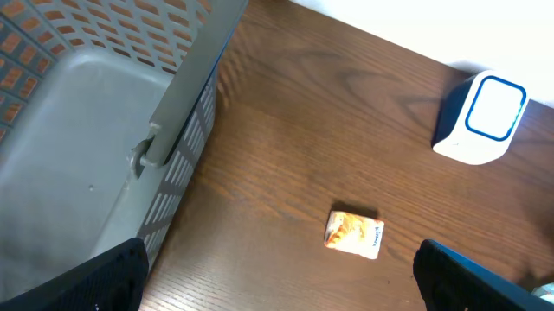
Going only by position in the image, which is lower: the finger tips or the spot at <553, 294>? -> The spot at <553, 294>.
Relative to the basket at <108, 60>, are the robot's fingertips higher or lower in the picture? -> Lower.
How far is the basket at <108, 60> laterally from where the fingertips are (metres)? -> Left 0.250 metres.
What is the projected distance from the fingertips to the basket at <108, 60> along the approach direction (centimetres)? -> 35.6 centimetres.
